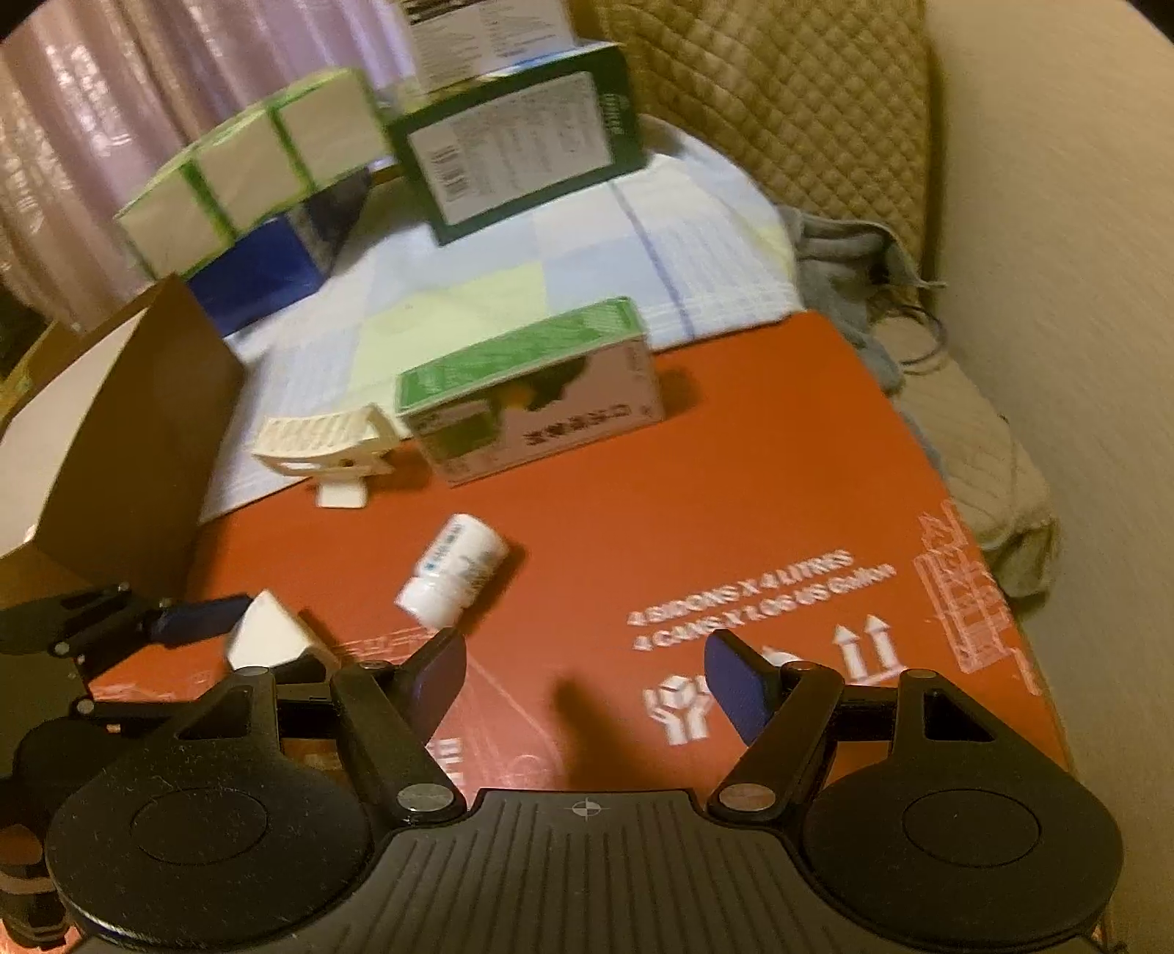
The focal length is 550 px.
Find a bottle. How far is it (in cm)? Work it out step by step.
Location: (467, 555)
Opposite edges: (416, 619), (486, 526)
Span in the image = √((486 − 416)² + (619 − 526)²) = 116 px
Physical span ≈ 4.8 cm
Depth = focal length × physical span ÷ span in the image = 550 × 4.8 ÷ 116 = 22.8 cm
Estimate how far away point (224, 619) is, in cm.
21.9
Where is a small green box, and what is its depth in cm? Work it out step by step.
Location: (572, 379)
Opposite edges: (410, 430), (649, 355)
Span in the image = √((649 − 410)² + (430 − 355)²) = 250 px
Physical span ≈ 11.2 cm
Depth = focal length × physical span ÷ span in the image = 550 × 11.2 ÷ 250 = 24.6 cm
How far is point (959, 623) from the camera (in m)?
0.18
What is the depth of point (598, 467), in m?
0.26
